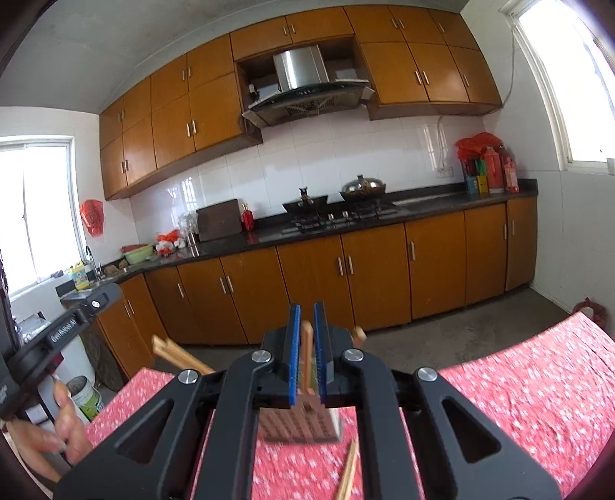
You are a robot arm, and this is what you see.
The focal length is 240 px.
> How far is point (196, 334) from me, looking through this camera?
1.64 metres
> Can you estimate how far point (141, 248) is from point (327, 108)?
2.02 metres
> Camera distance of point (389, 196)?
1.76 metres
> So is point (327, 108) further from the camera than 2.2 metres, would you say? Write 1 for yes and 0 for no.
0
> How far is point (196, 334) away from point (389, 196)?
1.87 metres
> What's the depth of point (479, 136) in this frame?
1.41 metres
